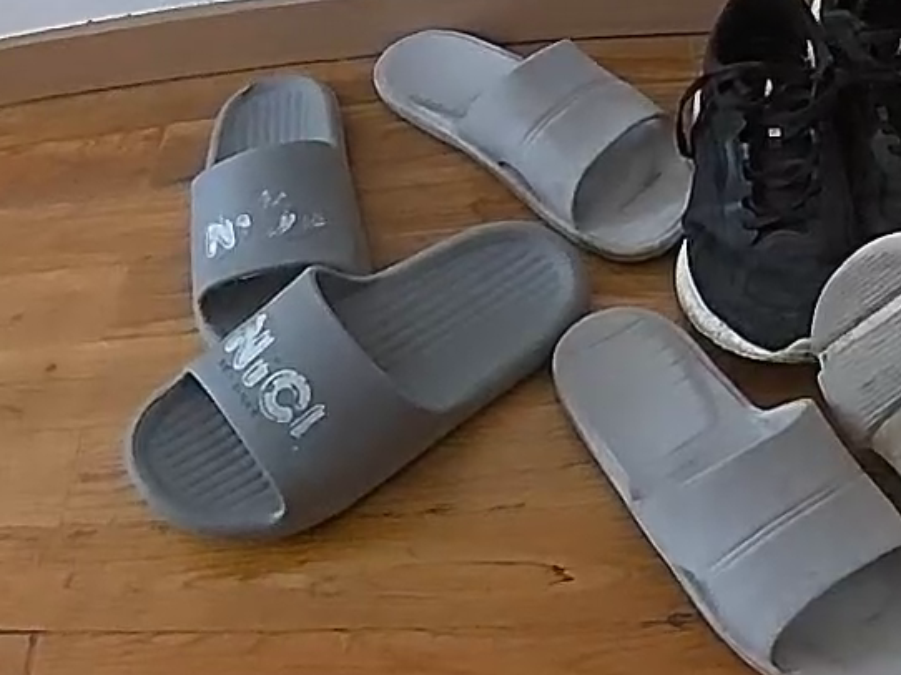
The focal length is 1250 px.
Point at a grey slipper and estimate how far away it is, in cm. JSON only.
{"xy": [346, 378], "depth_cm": 58.9}
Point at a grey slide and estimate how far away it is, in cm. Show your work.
Location: (772, 527)
Opposite edges: (673, 568), (838, 440)
Size in the image = √((838 − 673)² + (568 − 440)²) = 209 px
True size ≈ 9.5 cm
Distance = focal length × true size ÷ size in the image = 1250 × 9.5 ÷ 209 = 56.8 cm
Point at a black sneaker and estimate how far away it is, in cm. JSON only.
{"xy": [772, 226], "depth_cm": 64.5}
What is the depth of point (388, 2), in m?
0.79
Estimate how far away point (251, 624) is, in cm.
59.6
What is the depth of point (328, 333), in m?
0.59
